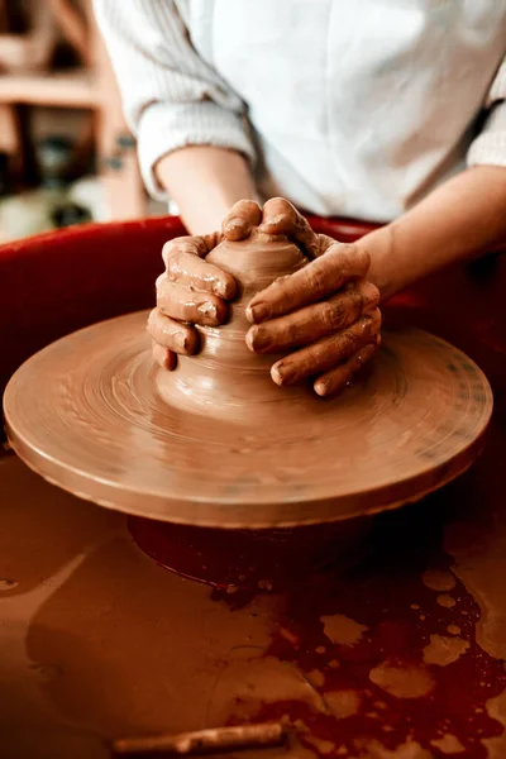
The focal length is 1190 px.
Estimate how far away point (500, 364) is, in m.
1.01
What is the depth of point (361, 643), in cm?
73.6
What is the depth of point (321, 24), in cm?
93.2
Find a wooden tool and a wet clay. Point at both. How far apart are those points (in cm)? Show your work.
Wooden tool: at (204, 740), depth ~ 65.5 cm
Wet clay: at (229, 349), depth ~ 74.1 cm
Difference across the image ~ 21.8 cm
Depth difference = 74.1 - 65.5 = 8.6 cm
Total distance = sqrt(difference across the image**2 + depth difference**2) = sqrt(21.8**2 + 8.6**2) = 23.4 cm
